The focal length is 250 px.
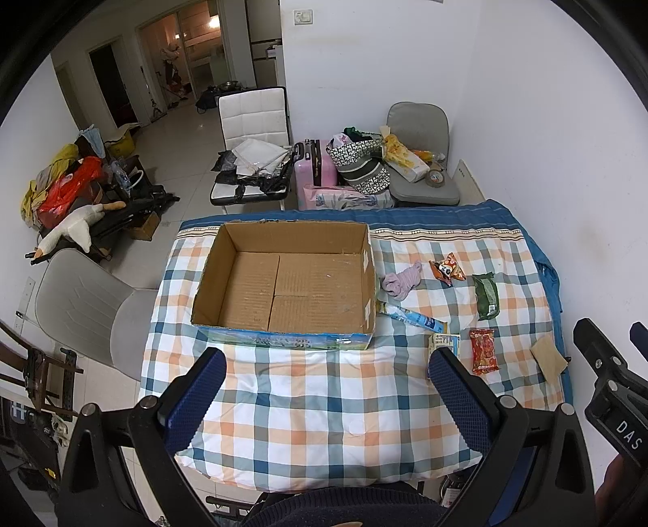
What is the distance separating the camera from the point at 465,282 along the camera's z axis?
0.55 metres

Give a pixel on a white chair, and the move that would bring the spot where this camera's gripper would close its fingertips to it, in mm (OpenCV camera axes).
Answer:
(253, 134), offset (-422, -856, 1102)

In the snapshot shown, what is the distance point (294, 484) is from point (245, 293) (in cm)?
42.6

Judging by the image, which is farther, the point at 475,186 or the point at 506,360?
the point at 475,186

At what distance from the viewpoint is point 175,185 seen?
74.05 inches

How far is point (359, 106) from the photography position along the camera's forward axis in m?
1.13

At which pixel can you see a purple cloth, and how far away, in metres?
[401, 282], 0.547 metres

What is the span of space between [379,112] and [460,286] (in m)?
1.12

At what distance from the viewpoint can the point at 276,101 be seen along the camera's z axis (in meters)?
1.09

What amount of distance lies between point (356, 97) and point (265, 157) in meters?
0.60

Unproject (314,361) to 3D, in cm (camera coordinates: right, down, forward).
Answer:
(-2.4, 16.8, 46.9)

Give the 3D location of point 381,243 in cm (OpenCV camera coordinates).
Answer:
(14.1, -8.2, 61.9)

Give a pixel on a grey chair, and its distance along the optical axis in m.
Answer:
(420, 126), 1.149 m

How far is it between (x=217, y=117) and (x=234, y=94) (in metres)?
2.17

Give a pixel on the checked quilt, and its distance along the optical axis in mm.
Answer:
(324, 397), 433 mm

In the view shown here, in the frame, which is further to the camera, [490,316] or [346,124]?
[346,124]

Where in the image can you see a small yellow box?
(444, 345)

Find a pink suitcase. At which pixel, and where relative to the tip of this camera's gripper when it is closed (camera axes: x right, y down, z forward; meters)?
(314,166), offset (-0.062, -0.598, 1.067)

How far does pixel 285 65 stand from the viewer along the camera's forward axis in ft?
3.02

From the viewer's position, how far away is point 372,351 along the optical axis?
0.48 meters

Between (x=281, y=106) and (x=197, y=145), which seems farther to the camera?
(x=197, y=145)

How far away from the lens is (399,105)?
1.08 metres

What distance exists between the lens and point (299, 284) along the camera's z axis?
0.56 metres
